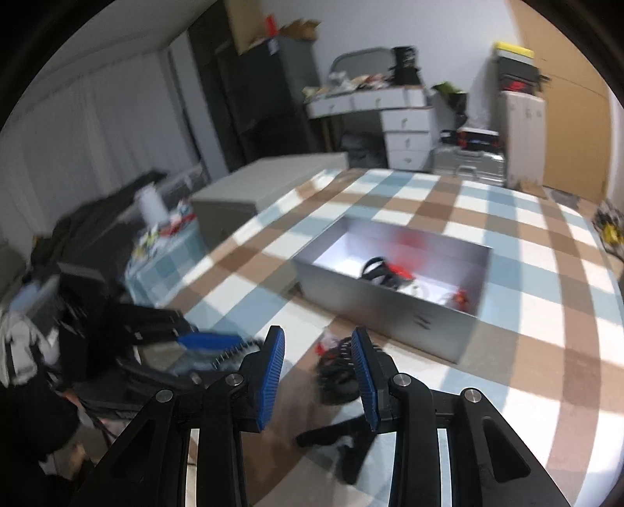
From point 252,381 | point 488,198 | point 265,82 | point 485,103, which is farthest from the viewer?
point 265,82

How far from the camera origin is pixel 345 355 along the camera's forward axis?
0.577 feet

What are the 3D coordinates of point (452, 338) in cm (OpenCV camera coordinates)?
(10.5, 5.3, 16.3)

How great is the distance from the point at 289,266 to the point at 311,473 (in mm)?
266

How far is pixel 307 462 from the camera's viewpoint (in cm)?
14.0

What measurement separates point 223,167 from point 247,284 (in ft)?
9.603

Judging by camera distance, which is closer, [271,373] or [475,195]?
[271,373]

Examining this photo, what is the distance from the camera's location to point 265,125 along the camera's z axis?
1.934m

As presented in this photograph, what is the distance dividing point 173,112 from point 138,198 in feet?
8.650

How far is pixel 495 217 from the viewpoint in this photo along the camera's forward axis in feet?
1.093

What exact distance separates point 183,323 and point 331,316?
15.1cm

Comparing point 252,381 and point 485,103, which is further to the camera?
point 485,103

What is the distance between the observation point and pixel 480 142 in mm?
978

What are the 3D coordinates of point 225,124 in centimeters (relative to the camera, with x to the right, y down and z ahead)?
(-105.7, -165.4, 220.9)

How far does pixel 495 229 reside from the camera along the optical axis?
0.307 m

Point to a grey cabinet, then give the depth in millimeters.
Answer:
(257, 195), 498 millimeters

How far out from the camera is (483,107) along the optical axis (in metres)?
1.216

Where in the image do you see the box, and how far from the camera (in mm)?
(390, 304), 188 mm

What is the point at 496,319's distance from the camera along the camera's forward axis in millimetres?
196
